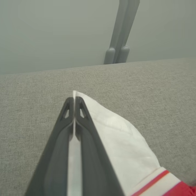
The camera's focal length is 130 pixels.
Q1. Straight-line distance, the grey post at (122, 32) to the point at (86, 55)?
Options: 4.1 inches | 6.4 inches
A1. 6.4 inches

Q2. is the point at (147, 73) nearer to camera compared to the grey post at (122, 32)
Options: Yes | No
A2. Yes

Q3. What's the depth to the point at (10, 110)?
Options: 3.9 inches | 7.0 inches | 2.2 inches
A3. 7.0 inches

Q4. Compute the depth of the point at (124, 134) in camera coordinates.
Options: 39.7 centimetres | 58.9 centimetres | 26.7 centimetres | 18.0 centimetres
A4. 18.0 centimetres

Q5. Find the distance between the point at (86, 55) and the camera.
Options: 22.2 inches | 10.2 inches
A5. 22.2 inches

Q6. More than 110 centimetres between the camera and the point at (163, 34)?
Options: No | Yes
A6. No

